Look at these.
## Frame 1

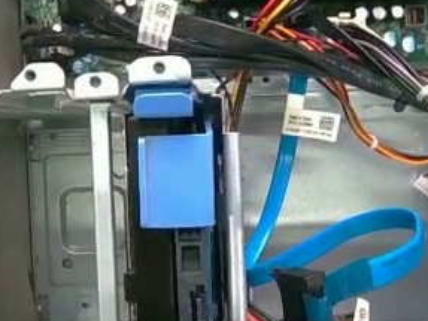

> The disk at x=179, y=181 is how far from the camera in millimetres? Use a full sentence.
The disk at x=179, y=181 lies at roughly 166 millimeters from the camera.
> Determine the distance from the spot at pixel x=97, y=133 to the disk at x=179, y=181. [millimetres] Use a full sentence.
As the crow flies, the spot at pixel x=97, y=133 to the disk at x=179, y=181 is 27 millimeters.
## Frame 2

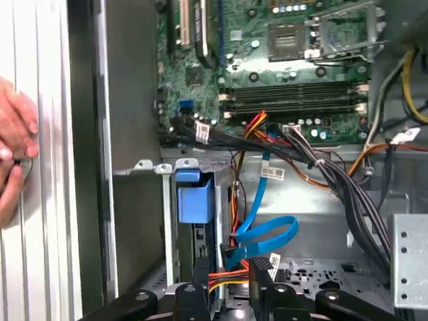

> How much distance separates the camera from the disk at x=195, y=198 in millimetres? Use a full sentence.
Along the camera's viewing axis, the disk at x=195, y=198 is 206 millimeters out.
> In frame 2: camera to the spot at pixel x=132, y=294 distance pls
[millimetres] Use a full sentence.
The range from the camera to the spot at pixel x=132, y=294 is 108 millimeters.
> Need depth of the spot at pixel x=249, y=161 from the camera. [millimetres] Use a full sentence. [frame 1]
From the lens, the spot at pixel x=249, y=161 is about 323 millimeters away.
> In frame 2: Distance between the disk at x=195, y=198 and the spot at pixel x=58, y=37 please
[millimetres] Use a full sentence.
The distance from the disk at x=195, y=198 to the spot at pixel x=58, y=37 is 352 millimeters.
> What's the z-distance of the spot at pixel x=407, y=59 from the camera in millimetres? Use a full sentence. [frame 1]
The distance between the lens and the spot at pixel x=407, y=59 is 307 millimeters.
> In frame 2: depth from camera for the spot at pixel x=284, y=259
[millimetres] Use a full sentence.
The spot at pixel x=284, y=259 has a depth from the camera of 348 millimeters.
